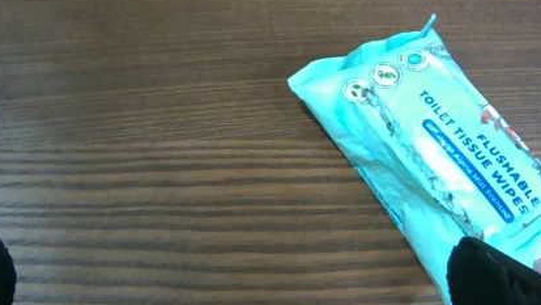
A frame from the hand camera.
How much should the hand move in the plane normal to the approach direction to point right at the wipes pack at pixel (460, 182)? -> 9.3 cm right, 2.9 cm down
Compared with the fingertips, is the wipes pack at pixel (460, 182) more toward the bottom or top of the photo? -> top
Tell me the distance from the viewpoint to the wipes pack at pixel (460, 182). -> 17.1 cm
